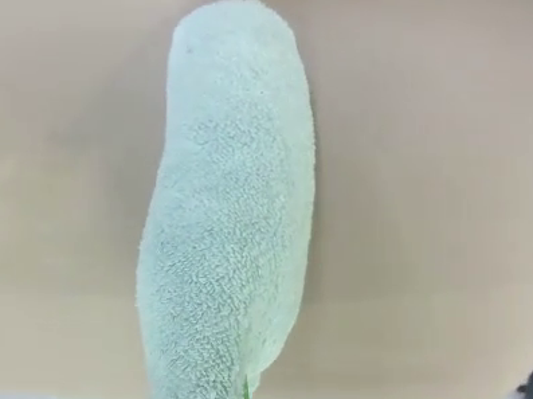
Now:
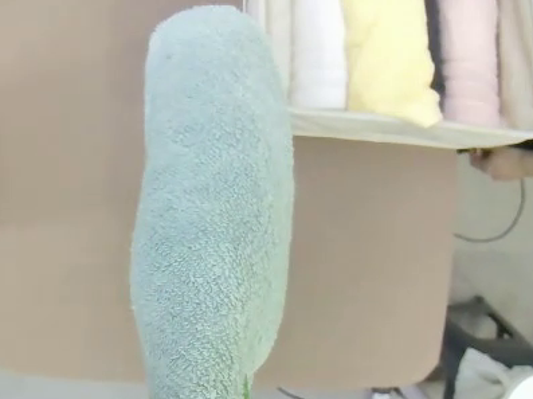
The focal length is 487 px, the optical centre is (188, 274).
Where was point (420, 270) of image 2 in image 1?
[513, 193]
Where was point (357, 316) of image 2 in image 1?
[403, 282]
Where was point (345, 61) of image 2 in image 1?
out of view
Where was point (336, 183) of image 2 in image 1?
[340, 35]
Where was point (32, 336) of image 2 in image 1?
out of view
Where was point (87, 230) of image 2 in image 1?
out of view
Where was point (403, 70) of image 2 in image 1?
out of view
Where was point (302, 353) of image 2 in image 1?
[305, 352]
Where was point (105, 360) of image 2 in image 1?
out of view
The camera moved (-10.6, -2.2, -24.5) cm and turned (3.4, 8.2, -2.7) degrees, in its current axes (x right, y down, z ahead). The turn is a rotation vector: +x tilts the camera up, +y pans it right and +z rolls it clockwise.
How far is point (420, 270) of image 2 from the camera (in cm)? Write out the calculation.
In image 1: (513, 193)
Lens distortion: too large to triangulate
Estimated depth ~ 53.0 cm
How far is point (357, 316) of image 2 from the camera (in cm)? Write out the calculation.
In image 1: (403, 282)
Lens distortion: too large to triangulate
Estimated depth ~ 54.6 cm
